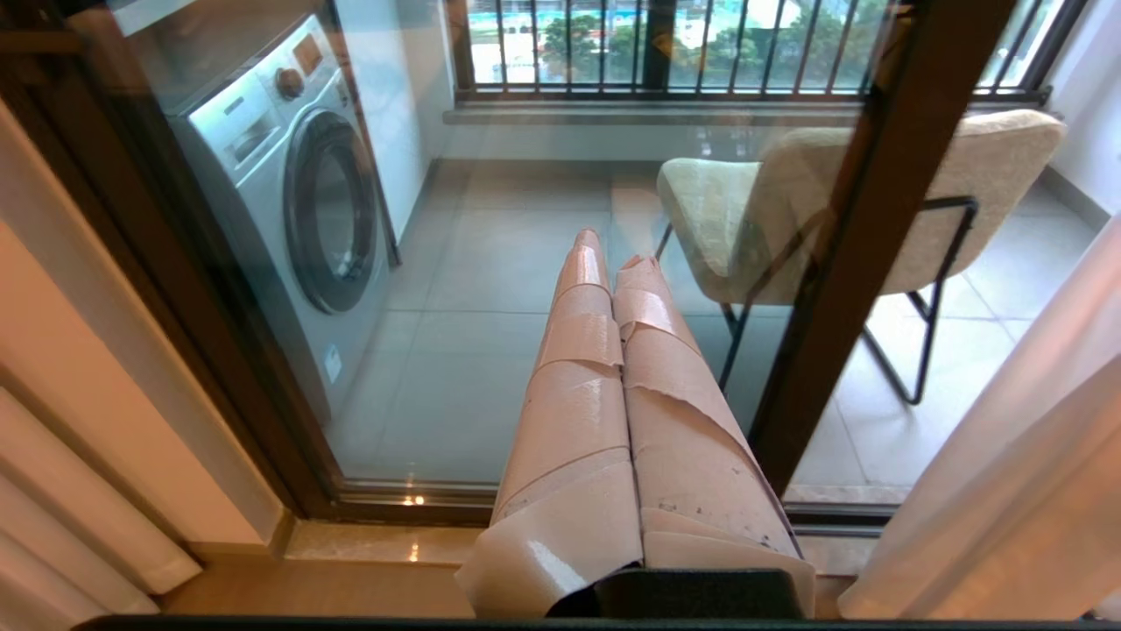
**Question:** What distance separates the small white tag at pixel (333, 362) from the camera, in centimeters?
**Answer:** 104.0 centimeters

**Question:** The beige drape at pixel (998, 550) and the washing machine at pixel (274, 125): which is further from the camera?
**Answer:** The beige drape

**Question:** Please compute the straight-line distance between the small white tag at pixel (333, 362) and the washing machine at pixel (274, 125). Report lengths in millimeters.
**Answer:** 456 millimeters

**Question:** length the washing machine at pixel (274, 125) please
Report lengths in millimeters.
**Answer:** 463 millimeters

